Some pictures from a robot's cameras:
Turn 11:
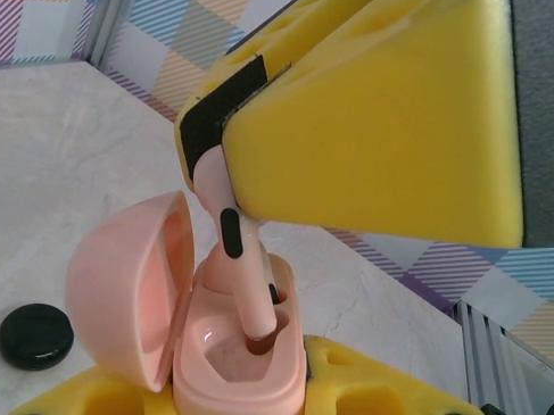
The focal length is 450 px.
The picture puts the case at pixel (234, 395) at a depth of 6 cm.
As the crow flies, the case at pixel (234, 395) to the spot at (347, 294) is 53 cm.
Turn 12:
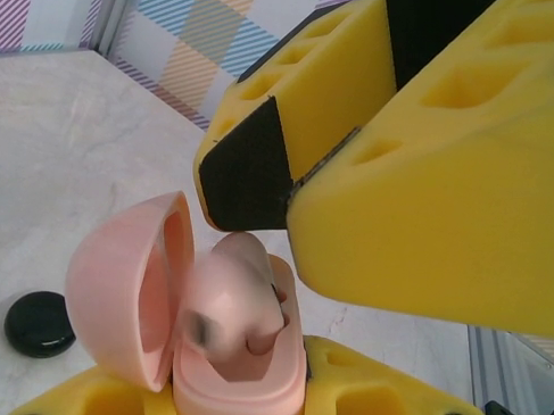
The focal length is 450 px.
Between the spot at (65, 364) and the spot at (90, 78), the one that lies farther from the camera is the spot at (90, 78).
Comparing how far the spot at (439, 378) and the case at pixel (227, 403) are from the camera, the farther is the spot at (439, 378).
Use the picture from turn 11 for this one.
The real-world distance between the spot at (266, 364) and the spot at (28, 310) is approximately 29 cm.
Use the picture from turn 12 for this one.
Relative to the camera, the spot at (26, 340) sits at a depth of 28 cm.
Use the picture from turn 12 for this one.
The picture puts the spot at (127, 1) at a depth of 71 cm.
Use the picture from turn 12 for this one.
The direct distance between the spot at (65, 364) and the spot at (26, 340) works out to 3 cm.
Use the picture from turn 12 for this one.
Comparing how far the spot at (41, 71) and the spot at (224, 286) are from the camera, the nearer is the spot at (224, 286).
